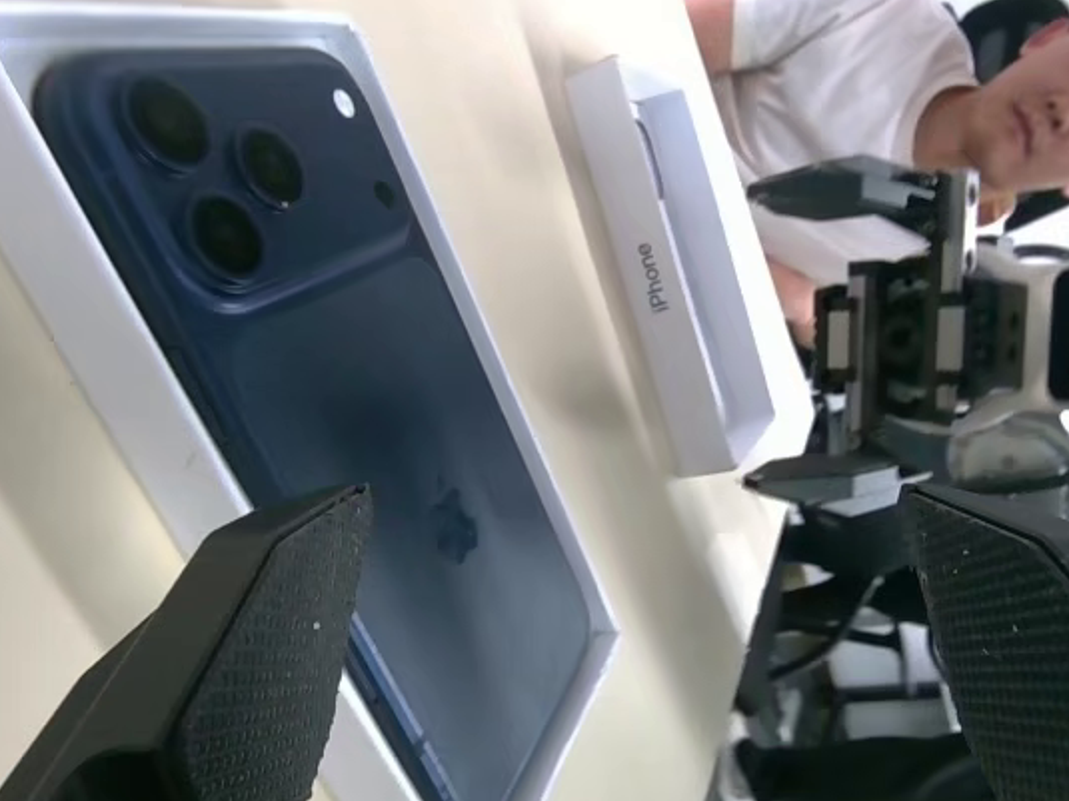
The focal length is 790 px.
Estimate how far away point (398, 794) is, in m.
0.14
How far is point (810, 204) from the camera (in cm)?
23.3
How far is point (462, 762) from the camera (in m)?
0.16
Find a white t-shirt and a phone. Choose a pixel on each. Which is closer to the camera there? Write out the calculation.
White t-shirt: at (848, 46), depth ≈ 86.8 cm
Phone: at (230, 172), depth ≈ 13.9 cm
Comparison: 13.9 < 86.8
Answer: phone
